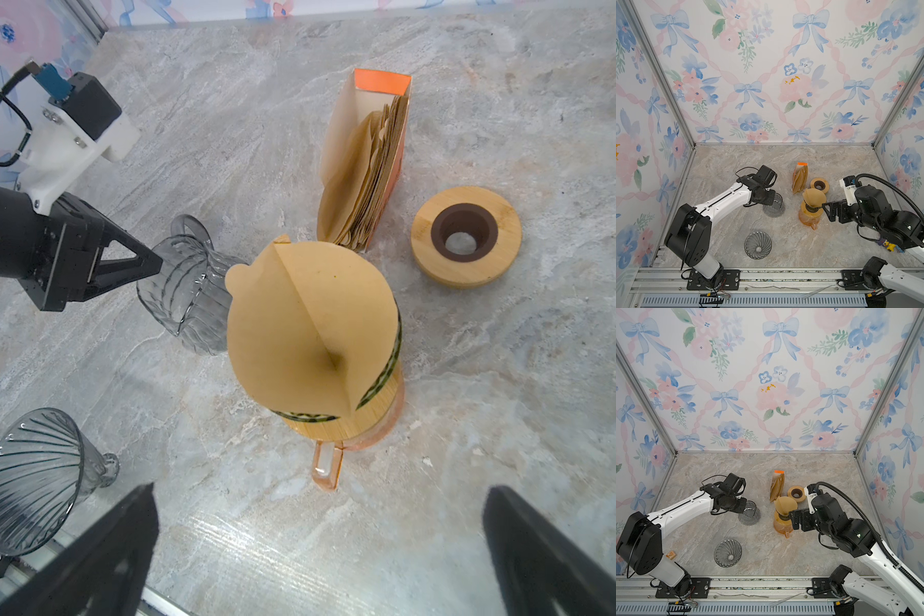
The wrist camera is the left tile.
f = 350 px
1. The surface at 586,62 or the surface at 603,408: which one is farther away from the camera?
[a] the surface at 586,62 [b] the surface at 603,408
a
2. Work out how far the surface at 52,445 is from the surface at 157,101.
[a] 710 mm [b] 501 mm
b
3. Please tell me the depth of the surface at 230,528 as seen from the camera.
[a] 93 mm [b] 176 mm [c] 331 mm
c
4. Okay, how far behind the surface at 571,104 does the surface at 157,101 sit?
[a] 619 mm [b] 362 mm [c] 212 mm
c
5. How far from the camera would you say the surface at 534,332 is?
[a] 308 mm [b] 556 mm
a
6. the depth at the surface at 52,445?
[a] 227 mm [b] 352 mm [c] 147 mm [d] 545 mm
b
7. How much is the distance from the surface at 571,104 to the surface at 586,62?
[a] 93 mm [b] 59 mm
b
